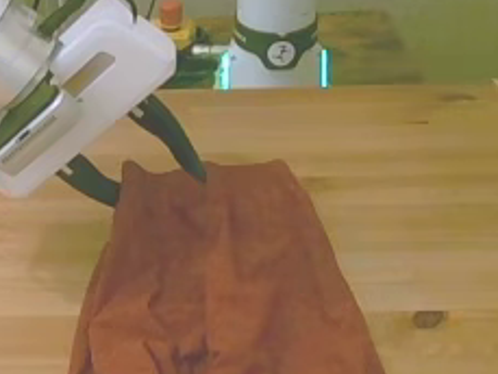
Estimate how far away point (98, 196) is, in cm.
74.6
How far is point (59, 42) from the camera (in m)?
0.659
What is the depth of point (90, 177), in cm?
73.6
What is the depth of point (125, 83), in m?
0.664
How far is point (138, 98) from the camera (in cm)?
67.5
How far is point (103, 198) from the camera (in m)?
0.748
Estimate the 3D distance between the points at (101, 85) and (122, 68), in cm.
2.4
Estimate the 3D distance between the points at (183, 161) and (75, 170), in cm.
9.3
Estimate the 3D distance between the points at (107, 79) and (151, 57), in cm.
4.0
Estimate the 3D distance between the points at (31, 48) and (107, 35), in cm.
5.8
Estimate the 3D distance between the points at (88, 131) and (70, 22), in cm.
9.2
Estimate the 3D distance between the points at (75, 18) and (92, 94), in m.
0.062
